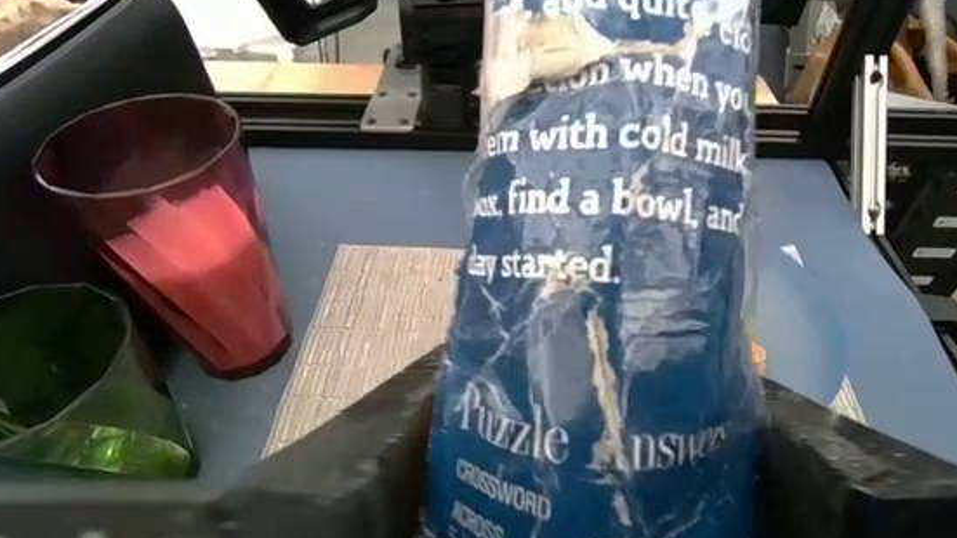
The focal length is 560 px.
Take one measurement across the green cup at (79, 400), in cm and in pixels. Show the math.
Physical size ≈ 8.4 cm
Opposite edges: (79, 285), (79, 472)
Size in the image = 472 - 285 = 187 px
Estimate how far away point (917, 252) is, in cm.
60.0
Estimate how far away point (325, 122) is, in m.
0.538
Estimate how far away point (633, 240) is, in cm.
7.2
